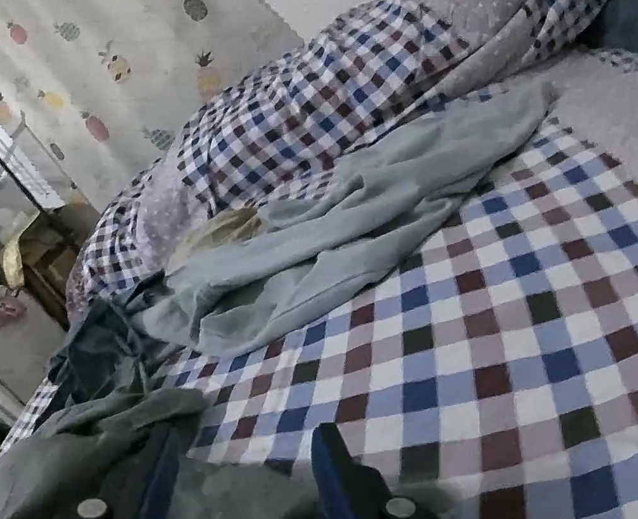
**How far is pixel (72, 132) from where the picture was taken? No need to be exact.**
about 131 cm

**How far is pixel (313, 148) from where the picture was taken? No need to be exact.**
about 76 cm

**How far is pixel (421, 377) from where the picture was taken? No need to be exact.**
about 25 cm

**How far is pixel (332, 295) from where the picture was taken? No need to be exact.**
about 37 cm

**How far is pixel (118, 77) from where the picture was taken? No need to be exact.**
about 119 cm

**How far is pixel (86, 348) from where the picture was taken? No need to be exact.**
about 50 cm

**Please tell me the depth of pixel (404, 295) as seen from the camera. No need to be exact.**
about 33 cm

